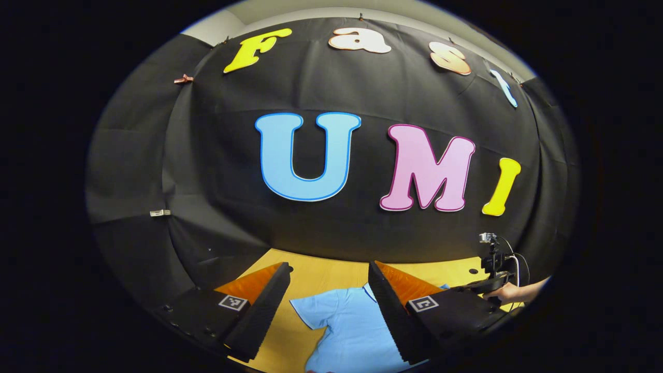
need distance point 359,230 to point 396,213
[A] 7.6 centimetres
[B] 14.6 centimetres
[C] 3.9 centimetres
B
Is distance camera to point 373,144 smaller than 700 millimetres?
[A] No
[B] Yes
B
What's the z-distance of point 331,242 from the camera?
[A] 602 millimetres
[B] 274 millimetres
A
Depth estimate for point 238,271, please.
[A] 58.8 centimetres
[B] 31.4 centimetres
A
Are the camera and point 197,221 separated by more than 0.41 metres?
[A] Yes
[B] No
A
